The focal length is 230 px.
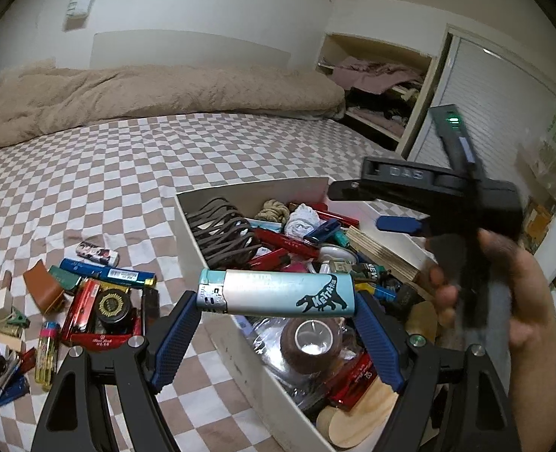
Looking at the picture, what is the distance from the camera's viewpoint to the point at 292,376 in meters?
0.15

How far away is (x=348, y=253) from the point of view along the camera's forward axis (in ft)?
0.84

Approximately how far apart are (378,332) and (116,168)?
22.92 inches

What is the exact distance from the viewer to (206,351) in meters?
0.22

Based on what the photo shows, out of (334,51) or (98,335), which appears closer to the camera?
(98,335)

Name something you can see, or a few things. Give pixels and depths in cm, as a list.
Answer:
- white box (242, 356): 14.9 cm
- beige duvet (144, 91): 69.7 cm
- checked bedspread (107, 170): 42.4 cm

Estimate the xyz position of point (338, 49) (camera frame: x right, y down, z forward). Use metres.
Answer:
(0.436, -1.262, 1.260)

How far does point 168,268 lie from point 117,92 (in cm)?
83.9

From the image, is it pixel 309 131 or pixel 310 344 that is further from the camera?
pixel 309 131

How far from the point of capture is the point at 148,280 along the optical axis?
0.26m

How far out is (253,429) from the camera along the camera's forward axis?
0.16 metres

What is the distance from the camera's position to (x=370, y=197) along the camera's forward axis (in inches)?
6.85

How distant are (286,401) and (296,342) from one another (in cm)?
4.9

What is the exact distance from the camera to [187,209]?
259 millimetres

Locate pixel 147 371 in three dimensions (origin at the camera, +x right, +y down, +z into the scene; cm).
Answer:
(-4.5, 5.0, 5.9)

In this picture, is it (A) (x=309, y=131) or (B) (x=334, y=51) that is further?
(B) (x=334, y=51)

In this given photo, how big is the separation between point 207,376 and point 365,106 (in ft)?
5.00

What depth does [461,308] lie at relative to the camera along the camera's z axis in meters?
0.12
